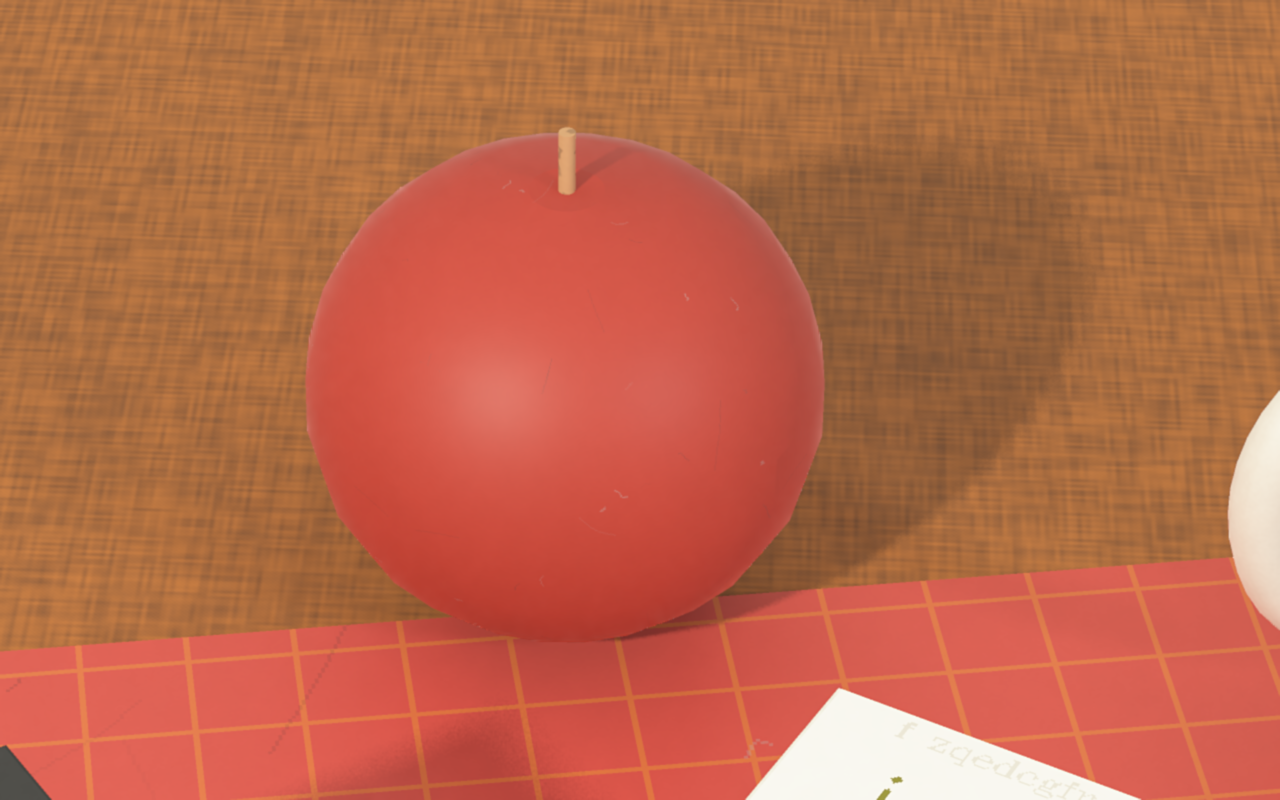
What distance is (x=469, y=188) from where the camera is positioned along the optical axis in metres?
0.765

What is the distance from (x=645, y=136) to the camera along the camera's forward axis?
90.6 centimetres

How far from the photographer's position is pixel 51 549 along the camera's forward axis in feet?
2.662

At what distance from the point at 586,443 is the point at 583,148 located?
0.171 feet

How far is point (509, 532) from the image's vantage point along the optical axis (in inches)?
29.60

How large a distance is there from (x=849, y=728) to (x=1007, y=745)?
17.8cm

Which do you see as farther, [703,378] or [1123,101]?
[1123,101]

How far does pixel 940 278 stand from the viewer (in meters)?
0.873

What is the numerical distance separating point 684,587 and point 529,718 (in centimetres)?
3.3

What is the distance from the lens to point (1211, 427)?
84.1 cm

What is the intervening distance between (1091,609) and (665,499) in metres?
0.084

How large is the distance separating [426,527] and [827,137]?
0.175m

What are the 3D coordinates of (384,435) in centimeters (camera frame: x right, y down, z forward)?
(-3.7, 0.5, 75.6)

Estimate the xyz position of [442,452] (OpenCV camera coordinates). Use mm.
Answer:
(-29, 8, 750)

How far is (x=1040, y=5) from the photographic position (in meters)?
0.942

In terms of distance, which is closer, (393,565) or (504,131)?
(393,565)

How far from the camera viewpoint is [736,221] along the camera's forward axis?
76.8 cm

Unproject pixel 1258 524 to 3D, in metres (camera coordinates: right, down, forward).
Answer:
(0.089, 0.018, 0.742)

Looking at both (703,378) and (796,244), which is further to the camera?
(796,244)

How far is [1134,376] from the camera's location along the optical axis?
2.795ft

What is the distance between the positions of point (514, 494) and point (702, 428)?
0.095 ft
